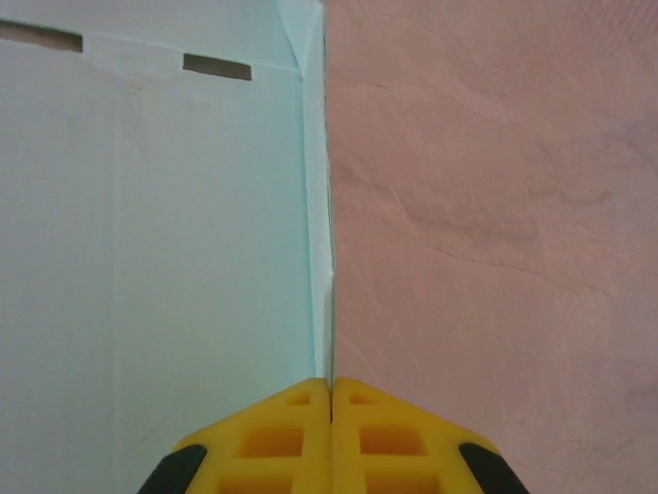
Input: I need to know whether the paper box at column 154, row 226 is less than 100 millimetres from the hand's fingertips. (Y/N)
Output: Y
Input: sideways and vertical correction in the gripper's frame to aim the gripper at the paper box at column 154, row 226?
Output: 49 millimetres left, 28 millimetres up
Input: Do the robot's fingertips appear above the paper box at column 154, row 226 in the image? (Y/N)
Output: N
